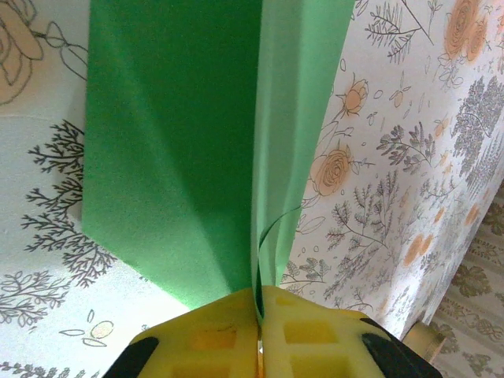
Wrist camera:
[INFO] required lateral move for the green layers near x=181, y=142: left
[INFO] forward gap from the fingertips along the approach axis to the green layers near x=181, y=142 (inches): 0.8
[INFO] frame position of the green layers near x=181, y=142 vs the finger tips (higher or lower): higher
